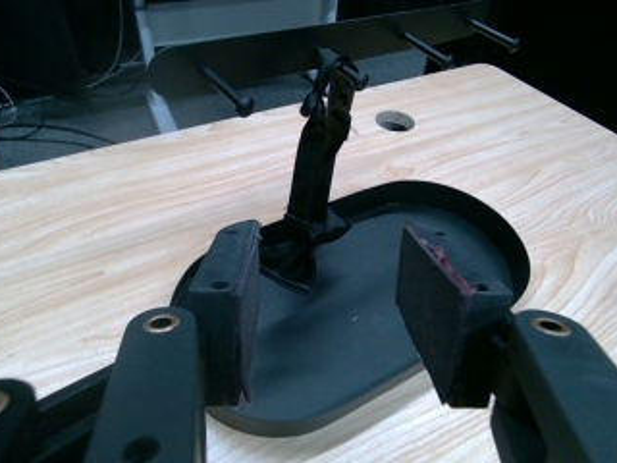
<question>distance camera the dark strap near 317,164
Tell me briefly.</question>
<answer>The depth of the dark strap near 317,164 is 24.9 cm.</answer>
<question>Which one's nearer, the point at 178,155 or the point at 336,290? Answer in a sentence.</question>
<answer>Comparing how far the point at 178,155 and the point at 336,290 are from the camera, the nearer is the point at 336,290.</answer>
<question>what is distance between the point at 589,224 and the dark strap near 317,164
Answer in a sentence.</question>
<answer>The actual distance between the point at 589,224 and the dark strap near 317,164 is close to 32.7 cm.</answer>
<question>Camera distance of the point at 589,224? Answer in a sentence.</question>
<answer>The range from the camera to the point at 589,224 is 42.6 cm.</answer>
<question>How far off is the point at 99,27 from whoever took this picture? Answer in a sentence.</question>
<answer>Seen from the camera, the point at 99,27 lies at a depth of 173.3 cm.</answer>
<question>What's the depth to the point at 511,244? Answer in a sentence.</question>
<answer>The point at 511,244 appears at a camera distance of 36.8 cm.</answer>
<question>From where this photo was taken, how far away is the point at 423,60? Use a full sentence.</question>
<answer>The distance between the camera and the point at 423,60 comes out to 219.5 cm.</answer>
